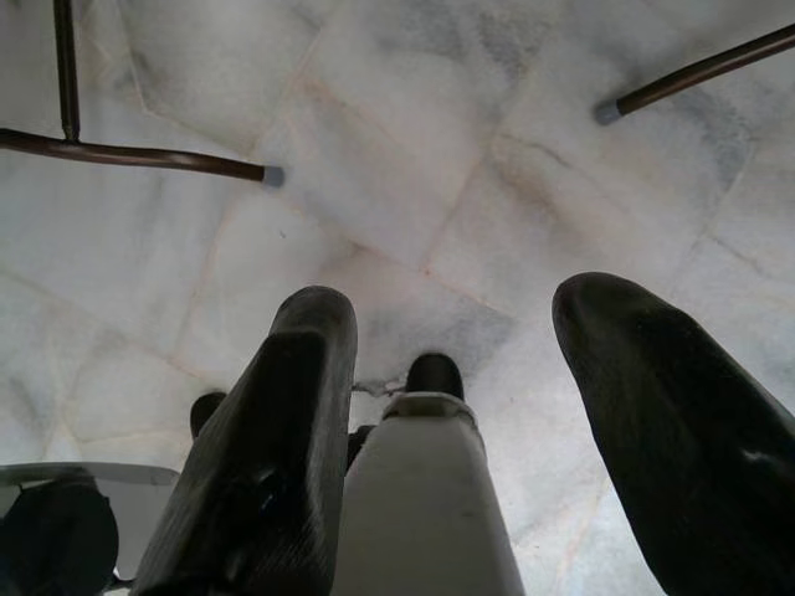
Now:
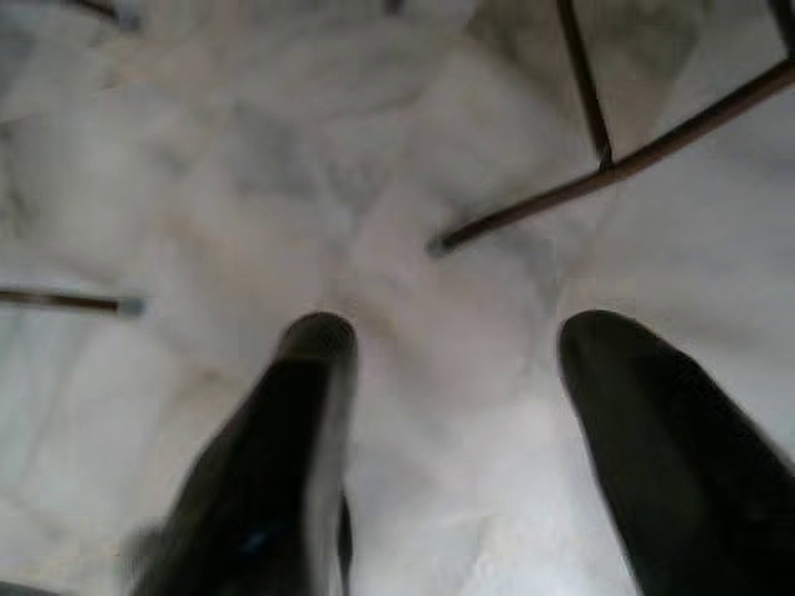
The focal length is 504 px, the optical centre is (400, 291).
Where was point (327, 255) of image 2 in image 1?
[481, 119]
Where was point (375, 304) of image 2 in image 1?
[536, 172]
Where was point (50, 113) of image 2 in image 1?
out of view
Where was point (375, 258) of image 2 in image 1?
[536, 124]
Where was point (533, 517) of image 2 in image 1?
hidden
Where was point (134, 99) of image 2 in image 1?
out of view
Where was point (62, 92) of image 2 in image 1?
out of view
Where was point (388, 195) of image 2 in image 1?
[547, 57]
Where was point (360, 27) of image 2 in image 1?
out of view
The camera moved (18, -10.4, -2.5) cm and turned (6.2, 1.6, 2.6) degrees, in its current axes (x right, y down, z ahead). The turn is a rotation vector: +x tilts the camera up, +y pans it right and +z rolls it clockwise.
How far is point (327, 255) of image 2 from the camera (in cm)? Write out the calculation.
Same point in image 1: (481, 119)
Lens distortion: small
Without the rotation = (481, 119) rotated by (-6.2, -1.6, -2.6) degrees = (458, 175)
Shift in x = 458 − 327 = 131 px
Pixels from centre = 458 − 400 = 58 px
Depth = (focal length × move right − pixels from centre × move ahead) ÷ shift = (504 × 18 − 58 × (-2.5)) ÷ 131 = (9072 − (-145)) ÷ 131 = 9217 ÷ 131 = 70.4 cm
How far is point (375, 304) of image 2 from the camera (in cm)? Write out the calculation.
Same point in image 1: (536, 172)
Lens distortion: small
Without the rotation = (536, 172) rotated by (-6.2, -1.6, -2.6) degrees = (514, 223)
Shift in x = 514 − 375 = 139 px
Pixels from centre = 514 − 400 = 114 px
Depth = (focal length × move right − pixels from centre × move ahead) ÷ shift = (504 × 18 − 114 × (-2.5)) ÷ 139 = (9072 − (-285)) ÷ 139 = 9357 ÷ 139 = 67.3 cm
